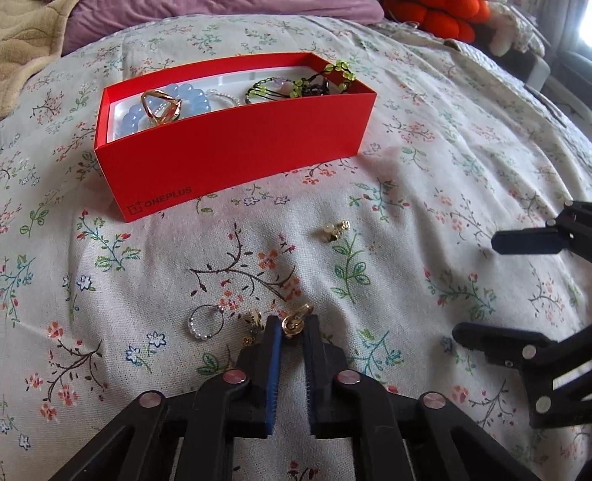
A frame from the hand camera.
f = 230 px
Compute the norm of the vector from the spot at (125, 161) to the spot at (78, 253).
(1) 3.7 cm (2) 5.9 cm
(2)
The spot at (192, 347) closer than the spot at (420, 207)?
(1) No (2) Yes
(2)
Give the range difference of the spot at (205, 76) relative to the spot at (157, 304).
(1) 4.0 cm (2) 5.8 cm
(2)
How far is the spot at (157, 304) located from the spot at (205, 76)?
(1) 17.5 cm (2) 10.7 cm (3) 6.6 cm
(1)
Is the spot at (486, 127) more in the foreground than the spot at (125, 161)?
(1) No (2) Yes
(1)
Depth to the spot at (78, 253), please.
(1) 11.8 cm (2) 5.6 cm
(1)
